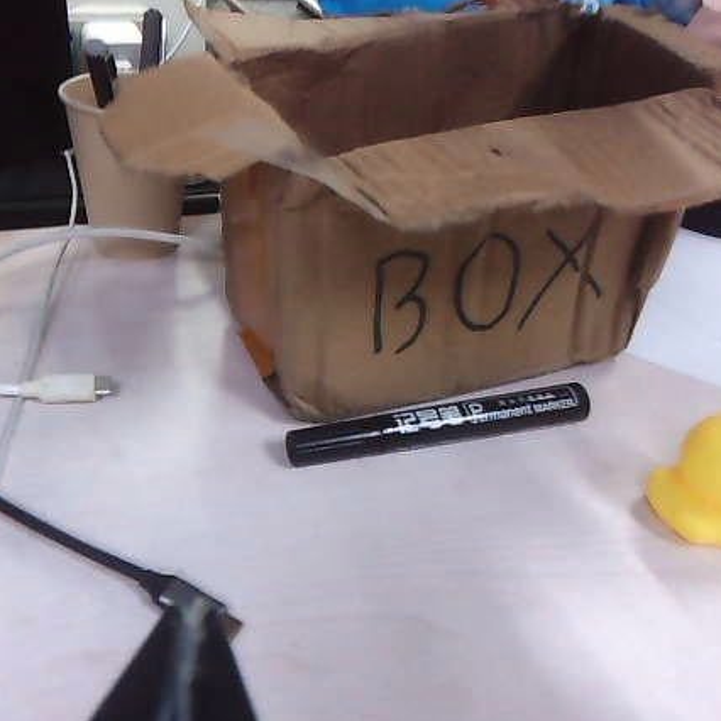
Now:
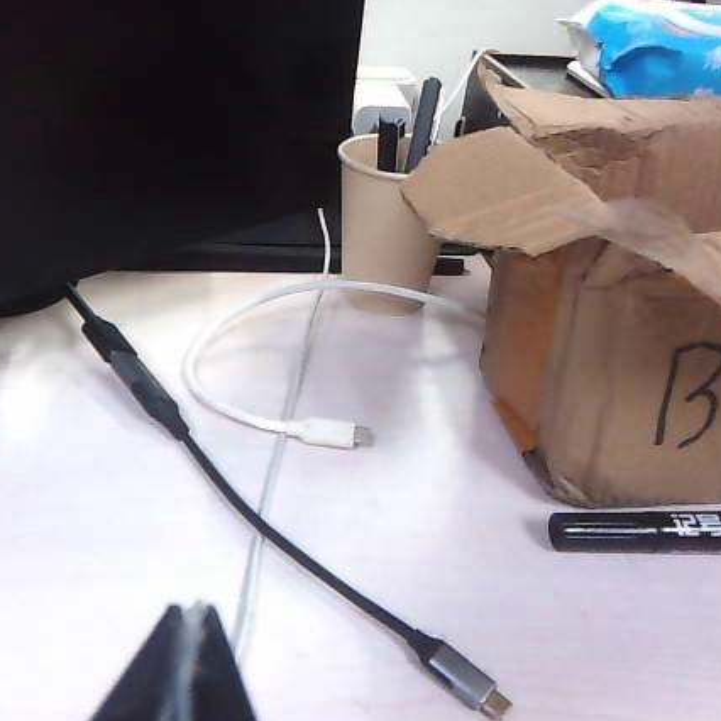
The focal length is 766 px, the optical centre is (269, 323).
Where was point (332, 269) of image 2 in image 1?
[78, 220]
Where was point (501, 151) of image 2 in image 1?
[194, 76]
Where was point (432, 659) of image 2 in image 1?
[162, 595]
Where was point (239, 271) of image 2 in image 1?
out of view
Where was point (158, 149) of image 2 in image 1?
out of view
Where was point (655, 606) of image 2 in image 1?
[381, 504]
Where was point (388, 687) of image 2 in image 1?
[119, 634]
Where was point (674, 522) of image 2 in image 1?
[396, 422]
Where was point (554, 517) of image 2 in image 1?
[289, 435]
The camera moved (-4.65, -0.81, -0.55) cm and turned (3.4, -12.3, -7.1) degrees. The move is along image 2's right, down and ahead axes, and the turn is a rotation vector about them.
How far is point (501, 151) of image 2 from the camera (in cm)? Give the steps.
In image 1: (194, 76)
Lens distortion: small
With the camera's turn undone = (194, 76) rotated by (-3.4, 12.3, 7.1) degrees = (387, 127)
Shift in x = 387 − 501 = -114 px
Pixels from centre = 387 − 269 = 118 px
Depth = (focal length × move right − pixels from centre × move ahead) ÷ shift = (766 × (-4.65) − 118 × (-0.55)) ÷ (-114) = (-3561.9 − (-64.9)) ÷ (-114) = -3497 ÷ (-114) = 30.7 cm
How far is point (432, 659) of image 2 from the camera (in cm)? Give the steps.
In image 1: (162, 595)
Lens distortion: small
With the camera's turn undone = (162, 595) rotated by (-3.4, 12.3, 7.1) degrees = (290, 638)
Shift in x = 290 − 432 = -142 px
Pixels from centre = 290 − 269 = 21 px
Depth = (focal length × move right − pixels from centre × move ahead) ÷ shift = (766 × (-4.65) − 21 × (-0.55)) ÷ (-142) = (-3561.9 − (-11.55)) ÷ (-142) = -3550.35 ÷ (-142) = 25.0 cm
